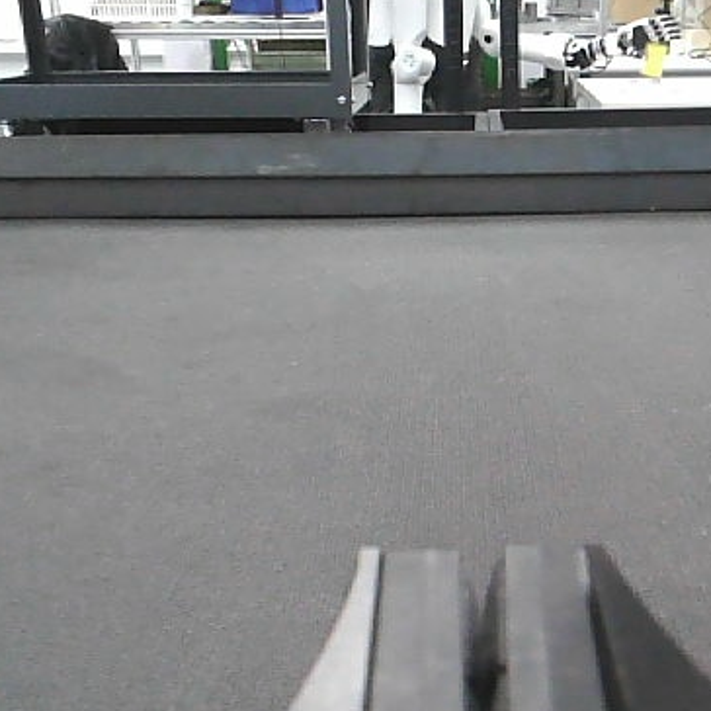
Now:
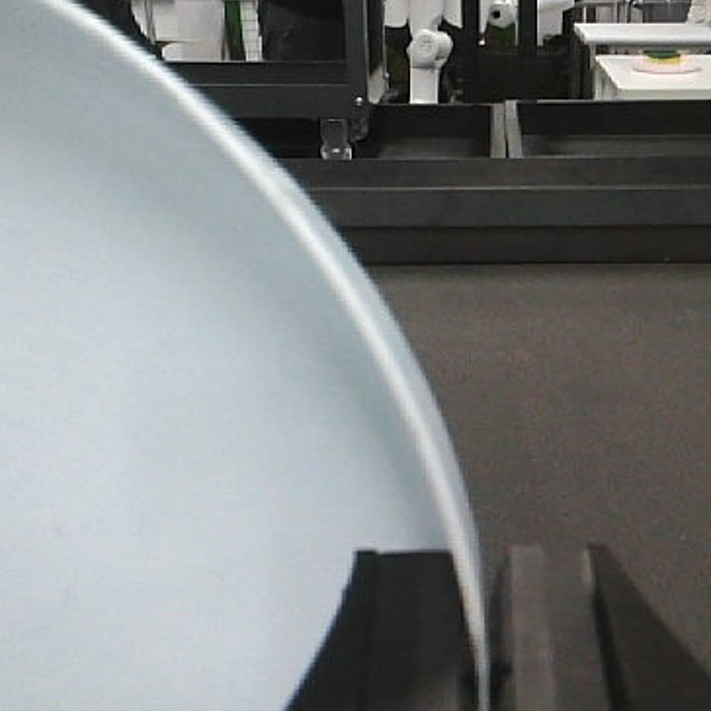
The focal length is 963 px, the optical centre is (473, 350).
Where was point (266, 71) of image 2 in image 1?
[249, 77]
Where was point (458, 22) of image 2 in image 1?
[441, 40]
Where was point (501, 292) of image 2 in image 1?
[483, 236]
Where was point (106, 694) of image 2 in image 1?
out of view
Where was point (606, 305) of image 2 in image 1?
[591, 243]
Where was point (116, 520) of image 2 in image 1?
out of view
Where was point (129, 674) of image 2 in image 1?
out of view
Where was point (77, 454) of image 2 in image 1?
out of view
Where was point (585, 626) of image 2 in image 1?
on the gripper
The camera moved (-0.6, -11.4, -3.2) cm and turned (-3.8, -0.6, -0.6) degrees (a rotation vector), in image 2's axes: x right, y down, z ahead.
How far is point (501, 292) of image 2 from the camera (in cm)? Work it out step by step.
Same point in image 1: (483, 236)
Lens distortion: small
Without the rotation = (483, 236) rotated by (3.8, 0.6, 0.6) degrees = (495, 171)
Disparity in y = 171 - 292 = -121 px
Pixels from centre = 171 - 350 = -179 px
Depth = (focal length × move down - pixels from centre × move ahead) / disparity = (963 × (-11.4) - (-179) × (-3.2)) / (-121) = (-10978.2 - 572.8) / (-121) = -11551 / (-121) = 95.5 cm
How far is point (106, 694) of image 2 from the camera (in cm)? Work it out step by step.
Same point in image 1: out of view, so can't triangulate
Depth ≈ 14.0 cm
